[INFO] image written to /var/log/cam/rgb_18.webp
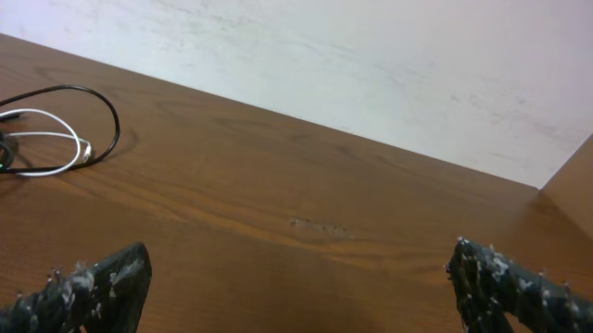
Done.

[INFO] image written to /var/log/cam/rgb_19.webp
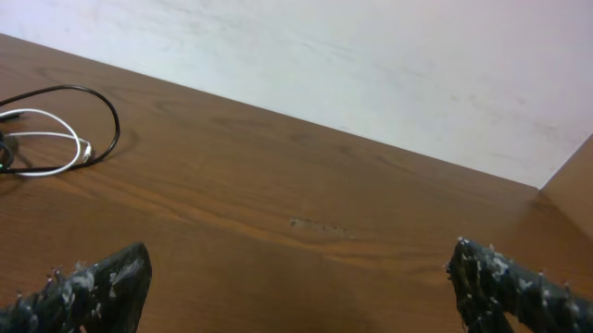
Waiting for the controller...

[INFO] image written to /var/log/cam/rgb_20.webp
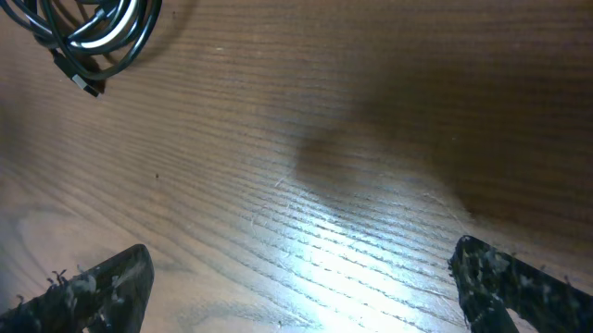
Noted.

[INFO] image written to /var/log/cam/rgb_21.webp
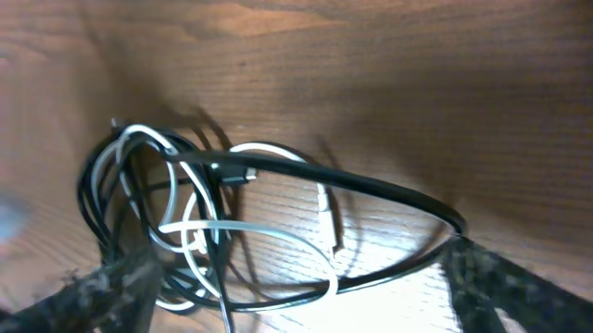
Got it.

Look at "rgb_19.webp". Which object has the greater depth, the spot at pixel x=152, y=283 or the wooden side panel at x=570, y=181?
The wooden side panel at x=570, y=181
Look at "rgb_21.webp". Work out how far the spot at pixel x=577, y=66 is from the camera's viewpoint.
Roughly 4.2 in
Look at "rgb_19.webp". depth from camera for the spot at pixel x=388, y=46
Roughly 20.2 in
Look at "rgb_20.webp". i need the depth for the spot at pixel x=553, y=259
Roughly 4.1 in
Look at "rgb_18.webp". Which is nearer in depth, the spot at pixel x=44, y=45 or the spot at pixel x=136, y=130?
The spot at pixel x=136, y=130
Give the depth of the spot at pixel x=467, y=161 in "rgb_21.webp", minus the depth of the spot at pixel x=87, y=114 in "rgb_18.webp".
-11.7 in
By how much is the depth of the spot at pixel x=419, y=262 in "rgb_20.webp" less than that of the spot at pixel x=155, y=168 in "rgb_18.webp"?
9.6 in
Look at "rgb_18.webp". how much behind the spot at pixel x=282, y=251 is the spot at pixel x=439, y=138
Roughly 10.7 in
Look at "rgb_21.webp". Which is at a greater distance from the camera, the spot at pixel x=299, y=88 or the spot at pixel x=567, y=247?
The spot at pixel x=299, y=88
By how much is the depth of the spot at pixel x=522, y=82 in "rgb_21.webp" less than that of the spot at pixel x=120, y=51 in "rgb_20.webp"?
2.8 in
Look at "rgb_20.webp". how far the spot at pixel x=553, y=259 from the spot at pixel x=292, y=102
Roughly 4.6 in
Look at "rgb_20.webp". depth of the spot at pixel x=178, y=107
Roughly 6.7 in
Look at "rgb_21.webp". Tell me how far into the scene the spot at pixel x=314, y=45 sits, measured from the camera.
Roughly 6.0 in
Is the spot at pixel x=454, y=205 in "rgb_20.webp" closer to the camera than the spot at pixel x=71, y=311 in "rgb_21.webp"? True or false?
False
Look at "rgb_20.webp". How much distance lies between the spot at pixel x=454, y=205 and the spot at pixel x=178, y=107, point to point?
Roughly 5.8 in
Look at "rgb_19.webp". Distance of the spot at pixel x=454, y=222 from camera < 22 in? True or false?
True
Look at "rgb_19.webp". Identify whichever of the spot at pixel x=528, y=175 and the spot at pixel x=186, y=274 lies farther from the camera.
The spot at pixel x=528, y=175
